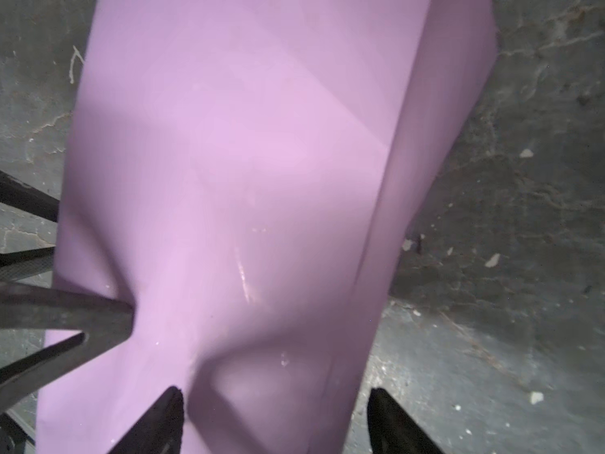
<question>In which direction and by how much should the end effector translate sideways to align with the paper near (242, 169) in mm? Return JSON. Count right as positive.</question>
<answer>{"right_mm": -9}</answer>
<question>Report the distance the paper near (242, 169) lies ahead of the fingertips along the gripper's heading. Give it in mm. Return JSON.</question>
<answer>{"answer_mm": 15}</answer>
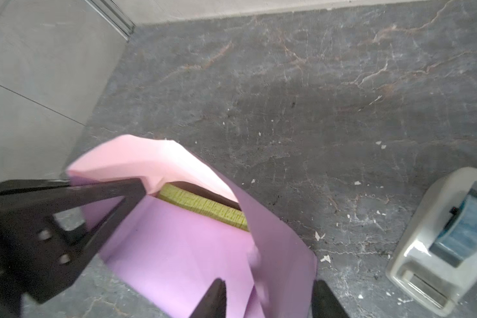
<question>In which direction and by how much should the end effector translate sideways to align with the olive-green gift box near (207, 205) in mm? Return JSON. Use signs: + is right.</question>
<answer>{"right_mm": -48}</answer>
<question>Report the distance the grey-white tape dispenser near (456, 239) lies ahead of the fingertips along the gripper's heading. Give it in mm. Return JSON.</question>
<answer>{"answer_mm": 62}</answer>
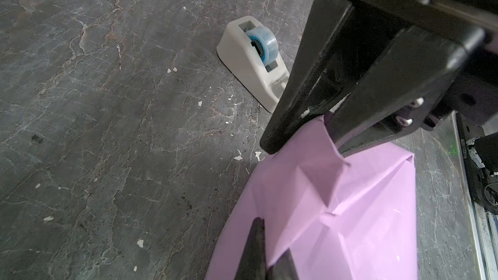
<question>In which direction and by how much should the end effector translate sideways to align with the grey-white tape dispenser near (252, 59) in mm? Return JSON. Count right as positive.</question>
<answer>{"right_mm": -15}</answer>
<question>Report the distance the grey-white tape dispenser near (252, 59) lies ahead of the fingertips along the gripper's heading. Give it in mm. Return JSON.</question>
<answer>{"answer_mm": 204}</answer>
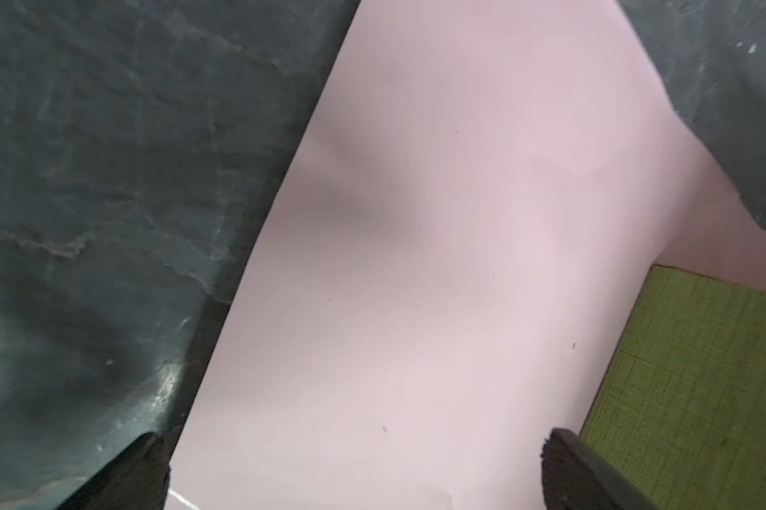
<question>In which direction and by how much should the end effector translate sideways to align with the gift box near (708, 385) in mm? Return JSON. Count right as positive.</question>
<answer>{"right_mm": 156}</answer>
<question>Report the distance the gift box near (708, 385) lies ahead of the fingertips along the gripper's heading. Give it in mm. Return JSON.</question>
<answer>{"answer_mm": 67}</answer>
